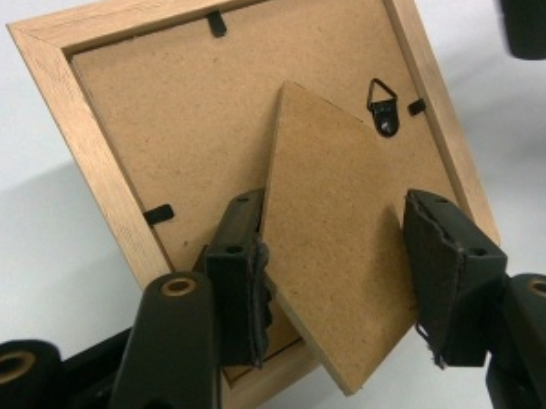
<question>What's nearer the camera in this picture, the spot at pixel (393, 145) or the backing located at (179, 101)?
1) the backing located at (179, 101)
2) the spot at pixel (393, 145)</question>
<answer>1)</answer>
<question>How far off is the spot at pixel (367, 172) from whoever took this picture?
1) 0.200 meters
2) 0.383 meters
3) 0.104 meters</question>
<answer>3)</answer>
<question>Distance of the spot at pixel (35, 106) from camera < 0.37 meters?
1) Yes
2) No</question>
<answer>1)</answer>
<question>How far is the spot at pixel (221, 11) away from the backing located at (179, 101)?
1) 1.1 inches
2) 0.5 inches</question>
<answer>1)</answer>
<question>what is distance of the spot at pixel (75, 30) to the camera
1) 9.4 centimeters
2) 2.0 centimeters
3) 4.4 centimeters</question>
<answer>1)</answer>
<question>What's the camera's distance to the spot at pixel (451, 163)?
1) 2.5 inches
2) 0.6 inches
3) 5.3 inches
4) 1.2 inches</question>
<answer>3)</answer>
